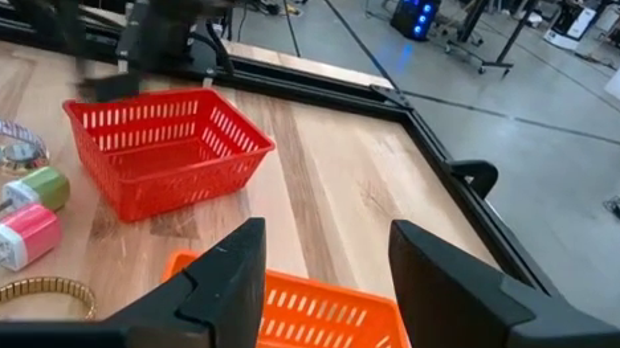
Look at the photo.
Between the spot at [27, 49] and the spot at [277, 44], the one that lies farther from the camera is the spot at [277, 44].
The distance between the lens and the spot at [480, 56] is 5.02 m.
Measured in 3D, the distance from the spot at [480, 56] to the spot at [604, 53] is 2.00 m.
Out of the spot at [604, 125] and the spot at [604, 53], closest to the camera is the spot at [604, 125].
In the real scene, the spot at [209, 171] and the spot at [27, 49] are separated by 0.32 m, point to point.
